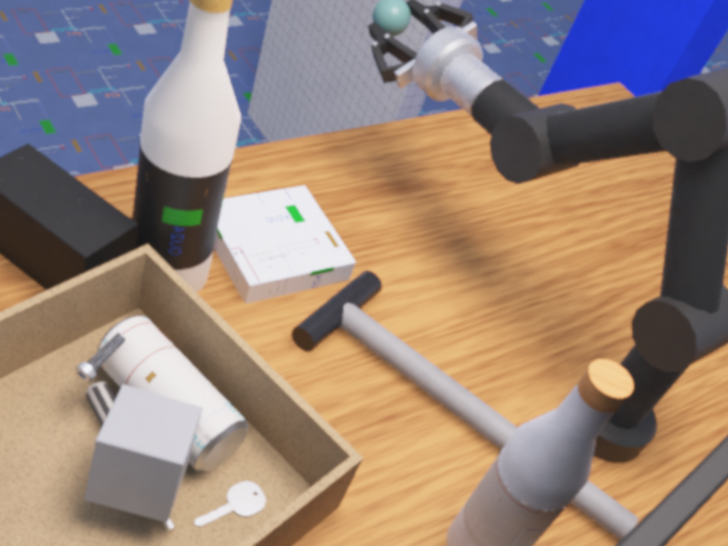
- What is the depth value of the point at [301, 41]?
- about 221.9 centimetres
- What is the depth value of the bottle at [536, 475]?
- about 60.4 centimetres
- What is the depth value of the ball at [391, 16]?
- about 90.5 centimetres
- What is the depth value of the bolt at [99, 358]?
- about 67.8 centimetres
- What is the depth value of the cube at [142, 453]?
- about 59.3 centimetres
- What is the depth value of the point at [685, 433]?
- about 87.0 centimetres
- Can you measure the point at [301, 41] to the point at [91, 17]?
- about 82.5 centimetres
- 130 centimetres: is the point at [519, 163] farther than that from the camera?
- no
